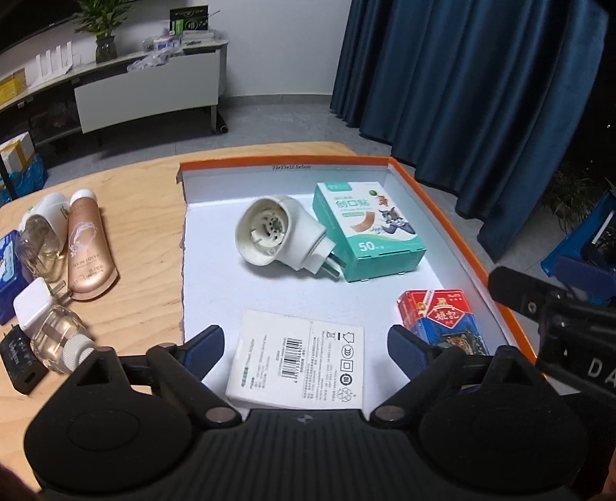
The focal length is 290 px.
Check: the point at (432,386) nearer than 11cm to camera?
yep
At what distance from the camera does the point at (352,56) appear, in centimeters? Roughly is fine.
124cm
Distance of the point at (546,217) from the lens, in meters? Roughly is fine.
1.22m
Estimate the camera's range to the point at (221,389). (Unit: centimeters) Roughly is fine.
16cm
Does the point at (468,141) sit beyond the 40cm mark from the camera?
yep
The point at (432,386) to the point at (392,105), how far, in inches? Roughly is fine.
57in
